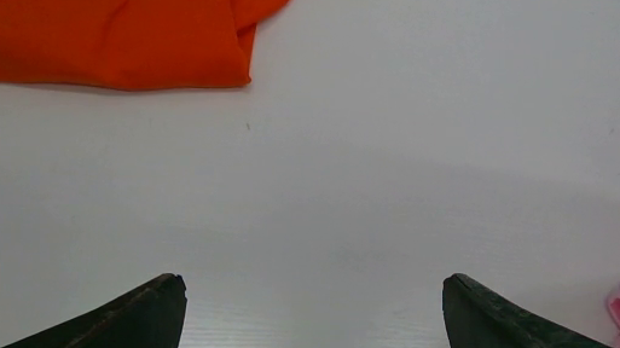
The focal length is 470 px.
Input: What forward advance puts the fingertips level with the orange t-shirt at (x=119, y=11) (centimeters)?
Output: About 30.7 cm, forward only.
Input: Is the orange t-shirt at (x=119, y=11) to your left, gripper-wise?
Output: Yep
